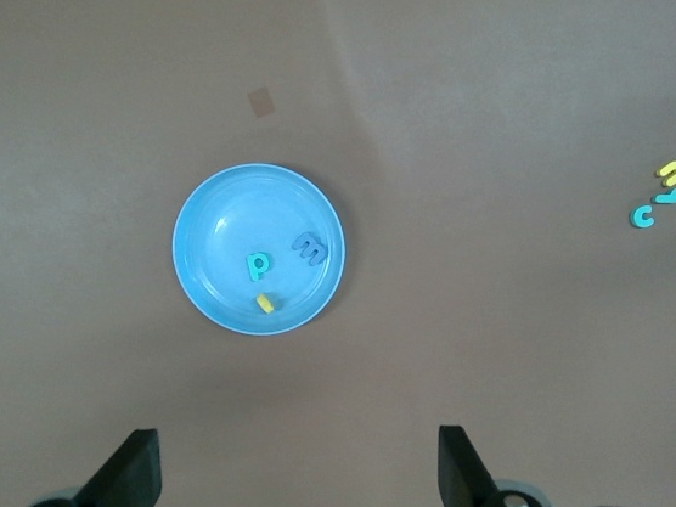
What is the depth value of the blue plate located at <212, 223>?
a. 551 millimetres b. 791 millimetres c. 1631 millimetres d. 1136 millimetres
a
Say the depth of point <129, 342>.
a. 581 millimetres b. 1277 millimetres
a
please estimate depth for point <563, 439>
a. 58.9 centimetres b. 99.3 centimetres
a
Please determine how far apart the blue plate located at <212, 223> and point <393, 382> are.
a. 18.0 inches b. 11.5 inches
b
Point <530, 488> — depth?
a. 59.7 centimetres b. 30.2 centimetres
a
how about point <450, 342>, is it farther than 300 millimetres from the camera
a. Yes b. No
a
